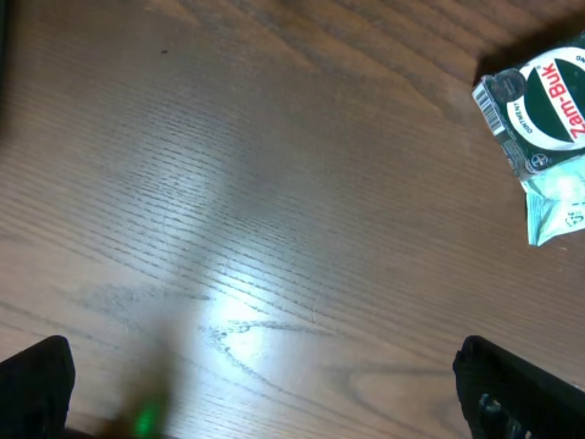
Operator: distance camera the surface at (x=462, y=278)
Answer in inches. Tell me briefly.
Robot: The surface at (x=462, y=278) sits about 12.1 inches away.
Operator: is the surface at (x=196, y=129) nearer to camera compared to the surface at (x=301, y=377)
Reply YES or NO.
Robot: YES.
Operator: Verify: the surface at (x=72, y=112) has smaller depth from the camera than the surface at (x=277, y=279). Reply YES or NO.
Robot: YES.
Operator: Depth to the surface at (x=530, y=90), please. Answer in inches. Tell me briefly.
Robot: Somewhere near 9.0 inches.
Operator: What's the depth of the surface at (x=241, y=388) in this frame (inches)? Tell me briefly.
Robot: 13.3 inches from the camera.
Operator: how far is it the surface at (x=462, y=278) to the surface at (x=241, y=388)
Answer in inches. Tell me briefly.
Robot: ~7.9 inches
Operator: How far is the surface at (x=301, y=377) from the surface at (x=277, y=279) (inches)? Tell me briefly.
Robot: Straight line: 3.9 inches.
